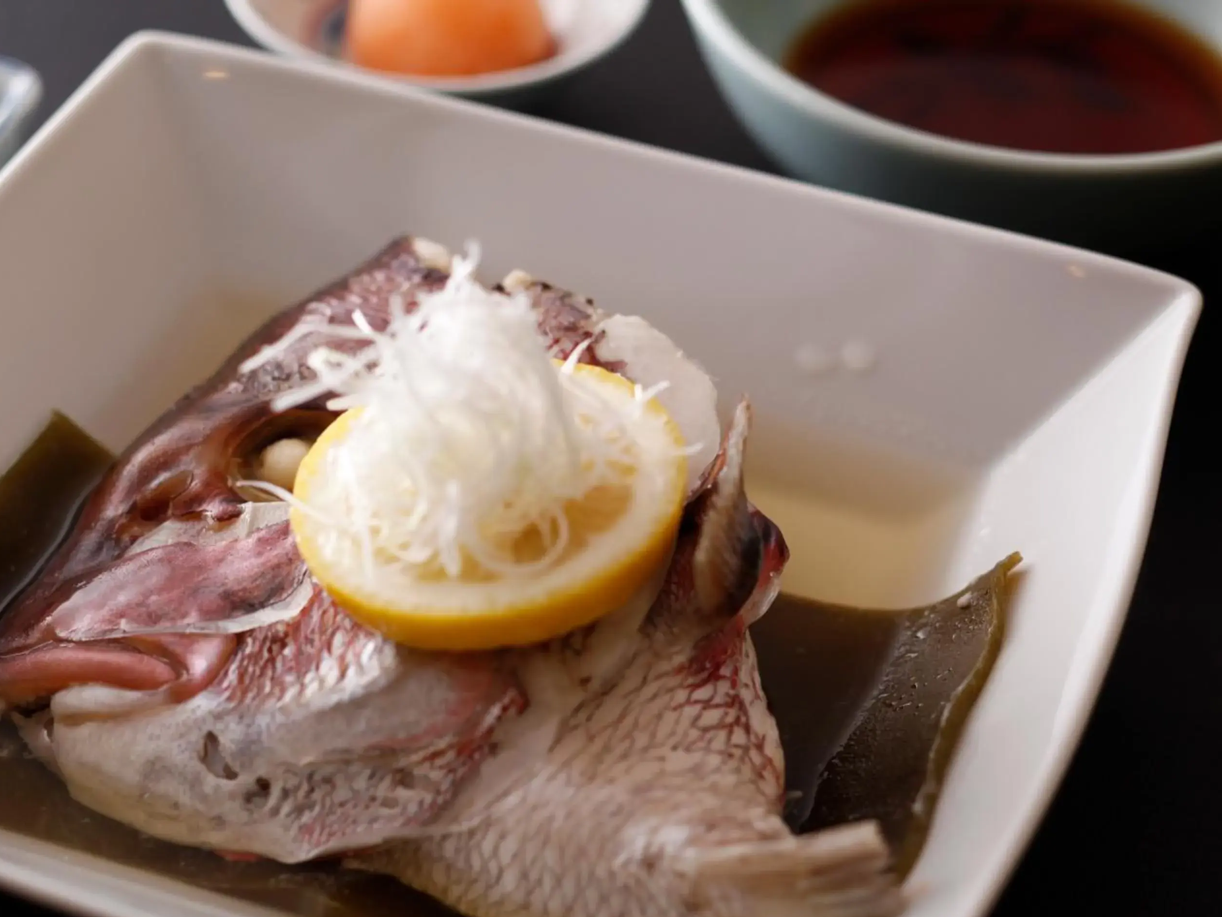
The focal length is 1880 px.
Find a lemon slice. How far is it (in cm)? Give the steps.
Pixel: (534, 573)
Endpoints: (316, 579), (682, 507)
Span in pixels = √((682 − 316)² + (579 − 507)²) = 373 px
Actual span ≈ 5.6 cm
Depth = focal length × actual span / span in pixels = 1880 × 5.6 / 373 = 28.2 cm
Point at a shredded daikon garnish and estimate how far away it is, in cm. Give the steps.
Pixel: (459, 433)
Endpoints: (241, 368), (672, 455)
Span in pixels = √((672 − 241)² + (455 − 368)²) = 440 px
Actual span ≈ 6.6 cm
Depth = focal length × actual span / span in pixels = 1880 × 6.6 / 440 = 28.2 cm
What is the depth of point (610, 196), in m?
0.384
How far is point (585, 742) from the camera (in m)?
0.290
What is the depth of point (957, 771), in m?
0.294
